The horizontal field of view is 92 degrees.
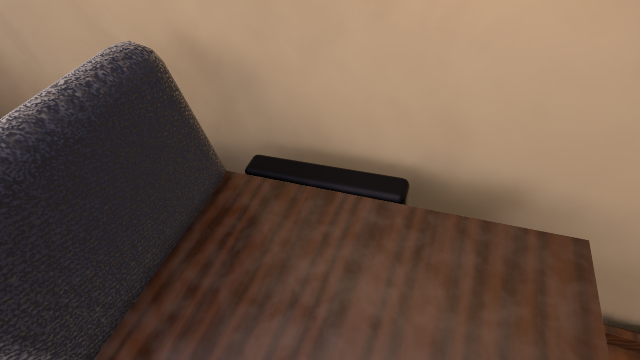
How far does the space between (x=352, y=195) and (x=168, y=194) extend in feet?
1.29

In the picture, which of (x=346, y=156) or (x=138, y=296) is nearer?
(x=138, y=296)

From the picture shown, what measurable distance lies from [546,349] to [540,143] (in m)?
0.41

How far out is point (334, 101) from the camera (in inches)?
30.48

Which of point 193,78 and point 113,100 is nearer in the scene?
point 113,100

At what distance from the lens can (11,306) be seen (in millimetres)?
427

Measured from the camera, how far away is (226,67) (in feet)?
2.68

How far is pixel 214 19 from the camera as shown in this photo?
0.72 m

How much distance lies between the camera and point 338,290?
56.2 cm

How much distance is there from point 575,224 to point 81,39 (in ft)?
4.91

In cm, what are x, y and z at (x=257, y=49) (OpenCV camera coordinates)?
(-14.9, -31.2, 73.8)

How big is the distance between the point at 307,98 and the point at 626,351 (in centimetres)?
134.4

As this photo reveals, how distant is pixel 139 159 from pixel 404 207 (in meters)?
0.53

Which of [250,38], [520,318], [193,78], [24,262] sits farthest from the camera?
[193,78]

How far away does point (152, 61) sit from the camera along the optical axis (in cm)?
57.1

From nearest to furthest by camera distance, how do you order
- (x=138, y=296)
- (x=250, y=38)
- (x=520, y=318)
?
(x=520, y=318) → (x=138, y=296) → (x=250, y=38)

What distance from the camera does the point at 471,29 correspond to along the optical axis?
0.54 metres

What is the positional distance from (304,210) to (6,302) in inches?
19.18

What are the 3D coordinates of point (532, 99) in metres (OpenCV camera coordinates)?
(0.411, -0.156, 0.597)

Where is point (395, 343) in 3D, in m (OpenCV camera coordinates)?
(0.120, 0.260, 0.491)

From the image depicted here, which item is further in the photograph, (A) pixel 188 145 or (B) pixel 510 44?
(A) pixel 188 145

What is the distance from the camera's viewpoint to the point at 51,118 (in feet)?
1.47

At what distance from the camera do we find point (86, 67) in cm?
50.9
